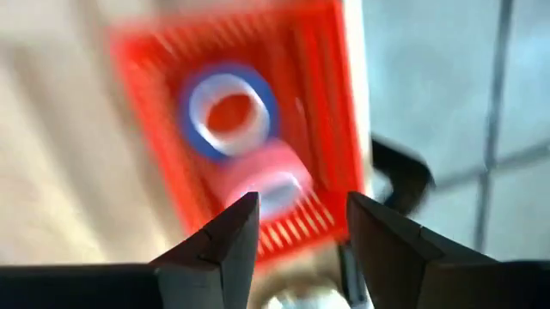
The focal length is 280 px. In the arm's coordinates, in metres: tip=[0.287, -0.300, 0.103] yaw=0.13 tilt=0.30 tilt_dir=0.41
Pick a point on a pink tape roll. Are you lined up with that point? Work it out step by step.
Pink tape roll: at (268, 179)
Spot straight below the gripper: (267, 157)
Error right in the picture ≈ -0.001 m
Error up in the picture ≈ -0.013 m
Picture right, in the arm's axes = (cos(yaw), sin(yaw)) = (cos(0.13), sin(0.13)) = (0.992, 0.130)
Picture up, in the arm's axes = (-sin(yaw), cos(yaw)) = (-0.130, 0.992)
Move = error right * picture right + error up * picture up = -0.001 * (0.992, 0.130) + (-0.013) * (-0.130, 0.992) = (0.001, -0.013) m
New position = tip + move = (0.287, -0.300) + (0.001, -0.013) = (0.288, -0.313) m
Length of the move = sqrt(0.001^2 + (-0.013)^2) = 0.013 m
Lined up (within 0.02 m)? 0.013 < 0.02, so yes
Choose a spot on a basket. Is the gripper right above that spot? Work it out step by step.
Basket: at (323, 104)
Spot straight below the gripper: (267, 157)
Error right in the picture ≈ 0.036 m
Error up in the picture ≈ 0.031 m
Picture right, in the arm's axes = (cos(yaw), sin(yaw)) = (cos(0.13), sin(0.13)) = (0.992, 0.130)
Picture up, in the arm's axes = (-sin(yaw), cos(yaw)) = (-0.130, 0.992)
Move = error right * picture right + error up * picture up = 0.036 * (0.992, 0.130) + 0.031 * (-0.130, 0.992) = (0.032, 0.035) m
New position = tip + move = (0.287, -0.300) + (0.032, 0.035) = (0.319, -0.265) m
Length of the move = sqrt(0.032^2 + 0.035^2) = 0.047 m
Lined up (within 0.02 m)? 0.047 >= 0.02, so no
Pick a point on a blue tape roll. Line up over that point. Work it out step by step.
Blue tape roll: at (191, 121)
Spot straight below the gripper: (267, 157)
Error right in the picture ≈ -0.043 m
Error up in the picture ≈ 0.023 m
Picture right, in the arm's axes = (cos(yaw), sin(yaw)) = (cos(0.13), sin(0.13)) = (0.992, 0.130)
Picture up, in the arm's axes = (-sin(yaw), cos(yaw)) = (-0.130, 0.992)
Move = error right * picture right + error up * picture up = -0.043 * (0.992, 0.130) + 0.023 * (-0.130, 0.992) = (-0.046, 0.017) m
New position = tip + move = (0.287, -0.300) + (-0.046, 0.017) = (0.241, -0.283) m
Length of the move = sqrt((-0.046)^2 + 0.017^2) = 0.049 m
Already lined up (within 0.02 m)? 0.049 >= 0.02, so no
